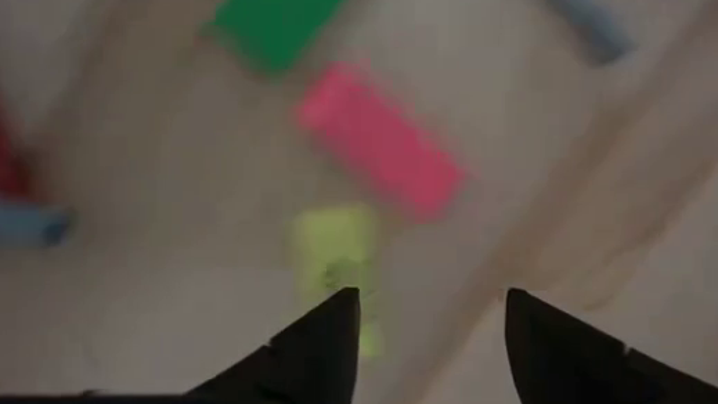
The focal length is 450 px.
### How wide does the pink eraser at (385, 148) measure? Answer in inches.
0.8

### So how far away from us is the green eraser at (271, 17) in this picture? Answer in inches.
4.4

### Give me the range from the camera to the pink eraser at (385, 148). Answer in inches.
5.1

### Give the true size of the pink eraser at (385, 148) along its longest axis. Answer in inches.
2.1

